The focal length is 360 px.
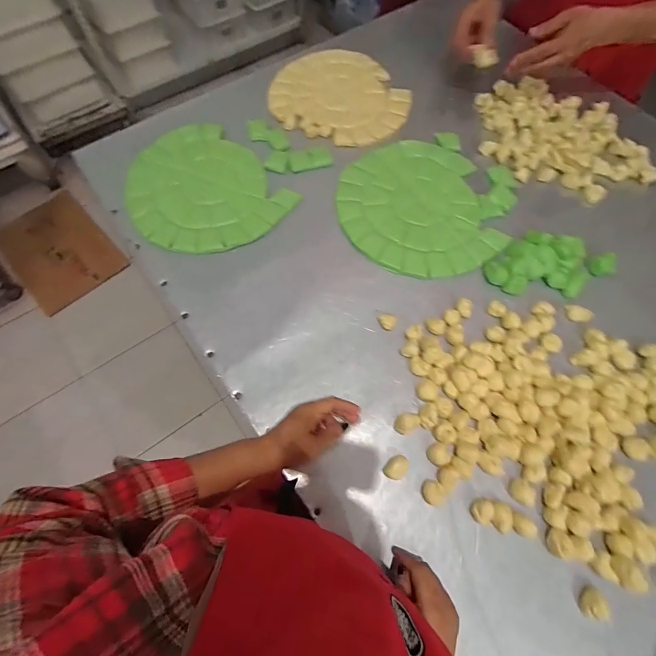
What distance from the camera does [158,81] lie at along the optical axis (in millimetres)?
2017

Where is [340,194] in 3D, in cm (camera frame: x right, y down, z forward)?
(2.3, -25.4, 68.2)

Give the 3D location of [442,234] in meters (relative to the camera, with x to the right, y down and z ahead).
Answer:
(0.208, -0.170, 0.650)

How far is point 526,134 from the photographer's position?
2.534 ft

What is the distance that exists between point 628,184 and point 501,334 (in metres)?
0.499

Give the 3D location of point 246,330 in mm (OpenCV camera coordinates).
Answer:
(-135, 4, 588)

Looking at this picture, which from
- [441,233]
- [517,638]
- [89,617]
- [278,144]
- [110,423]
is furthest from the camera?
[110,423]

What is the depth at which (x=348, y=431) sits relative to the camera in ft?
1.739

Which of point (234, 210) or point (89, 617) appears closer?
point (89, 617)

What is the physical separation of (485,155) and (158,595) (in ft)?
2.788

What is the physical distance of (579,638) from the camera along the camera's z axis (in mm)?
443

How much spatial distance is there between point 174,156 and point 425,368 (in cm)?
62.8

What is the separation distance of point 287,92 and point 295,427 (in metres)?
0.718

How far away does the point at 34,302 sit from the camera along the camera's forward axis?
1.537 metres

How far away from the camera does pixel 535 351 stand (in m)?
0.568

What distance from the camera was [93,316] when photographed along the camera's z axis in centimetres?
158.7

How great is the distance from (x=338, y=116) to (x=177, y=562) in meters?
0.831

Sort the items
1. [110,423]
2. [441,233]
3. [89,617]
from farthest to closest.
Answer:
[110,423] > [441,233] > [89,617]

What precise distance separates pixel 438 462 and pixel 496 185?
53.7 centimetres

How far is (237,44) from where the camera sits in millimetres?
2201

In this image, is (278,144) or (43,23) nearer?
(278,144)

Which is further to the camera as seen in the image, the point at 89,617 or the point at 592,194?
the point at 592,194

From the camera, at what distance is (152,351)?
52.61 inches
